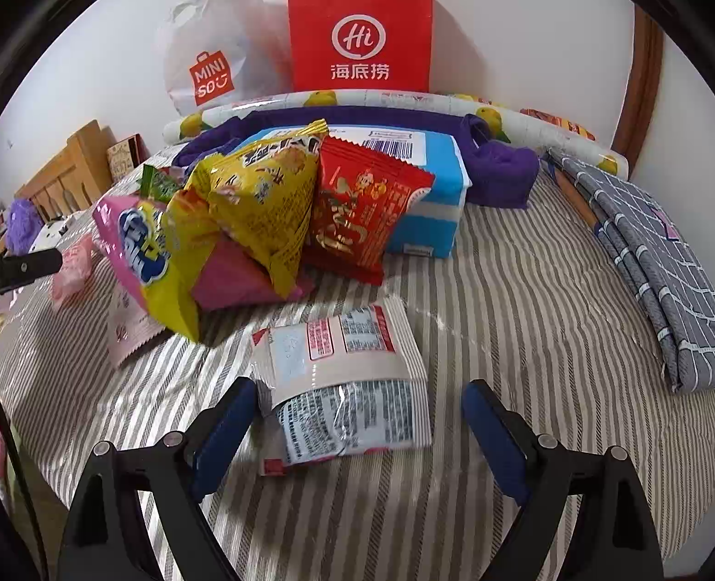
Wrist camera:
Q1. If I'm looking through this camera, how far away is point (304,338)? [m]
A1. It's roughly 0.116 m from the lens.

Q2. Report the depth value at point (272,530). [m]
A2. Point (272,530) sits about 0.073 m away.

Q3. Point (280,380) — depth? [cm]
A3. Close to 10.7 cm.

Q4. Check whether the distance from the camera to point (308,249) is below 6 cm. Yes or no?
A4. No.

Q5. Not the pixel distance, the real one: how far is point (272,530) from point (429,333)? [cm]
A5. About 11.3 cm, straight-line.

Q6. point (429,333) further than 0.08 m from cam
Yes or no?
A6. Yes.

